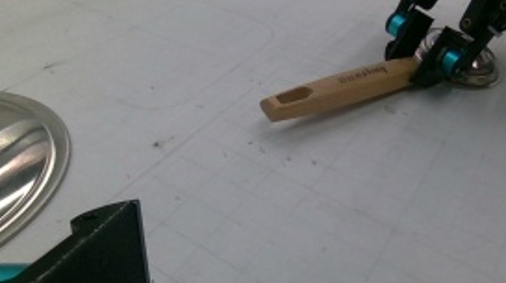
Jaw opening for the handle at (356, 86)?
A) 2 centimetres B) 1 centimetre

A

